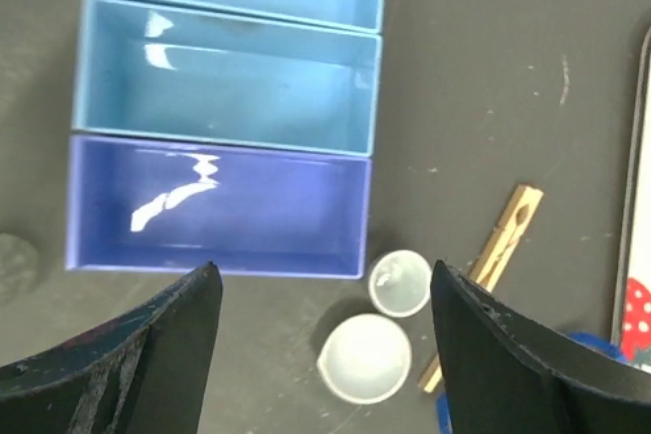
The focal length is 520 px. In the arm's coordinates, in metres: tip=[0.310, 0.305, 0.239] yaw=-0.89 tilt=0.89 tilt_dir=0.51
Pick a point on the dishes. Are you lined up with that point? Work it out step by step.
Dishes: at (366, 358)
Where the gripper would land if it went straight down: (264, 235)
Offset right in the image ≈ 0.074 m
Offset up in the image ≈ -0.090 m
Image right, in the arm's axes = (cos(yaw), sin(yaw)) = (cos(-0.89), sin(-0.89)) = (0.629, -0.777)
Image up, in the arm's axes = (-sin(yaw), cos(yaw)) = (0.777, 0.629)
Move = offset right × image right + offset up × image up = 0.074 × (0.629, -0.777) + (-0.090) × (0.777, 0.629) = (-0.023, -0.114) m
Goal = tip + move = (0.310, 0.305) + (-0.023, -0.114) = (0.287, 0.191) m
Distance to move = √((-0.023)² + (-0.114)²) = 0.116 m
Lined up (within 0.02 m)? 0.116 ≥ 0.02, so no
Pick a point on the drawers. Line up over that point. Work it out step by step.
Drawers: at (228, 97)
Where the gripper would land if it went straight down: (264, 235)
Offset right in the image ≈ -0.027 m
Offset up in the image ≈ 0.097 m
Image right, in the arm's axes = (cos(yaw), sin(yaw)) = (cos(-0.89), sin(-0.89)) = (0.629, -0.777)
Image up, in the arm's axes = (-sin(yaw), cos(yaw)) = (0.777, 0.629)
Move = offset right × image right + offset up × image up = -0.027 × (0.629, -0.777) + 0.097 × (0.777, 0.629) = (0.058, 0.082) m
Goal = tip + move = (0.310, 0.305) + (0.058, 0.082) = (0.368, 0.387) m
Distance to move = √(0.058² + 0.082²) = 0.100 m
Lined up already (within 0.02 m)? 0.100 ≥ 0.02, so no
